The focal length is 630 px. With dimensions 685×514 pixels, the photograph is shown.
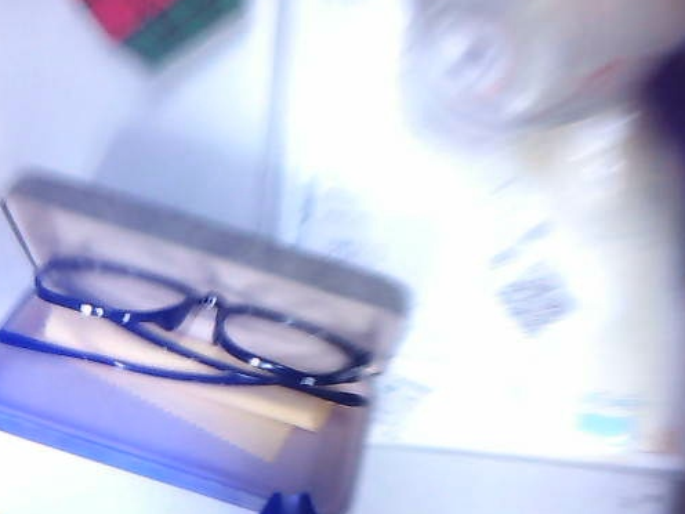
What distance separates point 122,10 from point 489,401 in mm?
226

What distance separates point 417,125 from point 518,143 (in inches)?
1.81

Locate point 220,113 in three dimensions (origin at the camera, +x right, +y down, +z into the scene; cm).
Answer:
(-5.6, -6.5, 28.7)

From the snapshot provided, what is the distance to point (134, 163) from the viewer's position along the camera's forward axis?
28.9 cm

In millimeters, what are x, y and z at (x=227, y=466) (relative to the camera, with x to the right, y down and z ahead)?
(-47, 85, 257)

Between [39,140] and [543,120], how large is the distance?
0.747 ft

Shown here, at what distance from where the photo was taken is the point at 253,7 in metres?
0.28

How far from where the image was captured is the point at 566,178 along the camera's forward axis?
28.3 cm

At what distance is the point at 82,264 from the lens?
0.28 meters

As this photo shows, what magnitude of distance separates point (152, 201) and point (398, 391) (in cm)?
14.5

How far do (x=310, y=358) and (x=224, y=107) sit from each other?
0.12 meters

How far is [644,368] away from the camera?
29.3cm

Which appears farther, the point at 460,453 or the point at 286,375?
the point at 460,453

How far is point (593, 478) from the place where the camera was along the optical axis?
0.31 meters

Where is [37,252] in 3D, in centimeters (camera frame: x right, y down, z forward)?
(-13.4, -0.2, 28.0)

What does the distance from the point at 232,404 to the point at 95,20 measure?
161 millimetres

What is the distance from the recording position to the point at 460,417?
297mm

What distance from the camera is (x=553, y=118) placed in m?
0.28

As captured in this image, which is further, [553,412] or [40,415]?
[553,412]

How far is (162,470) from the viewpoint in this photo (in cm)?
24.9
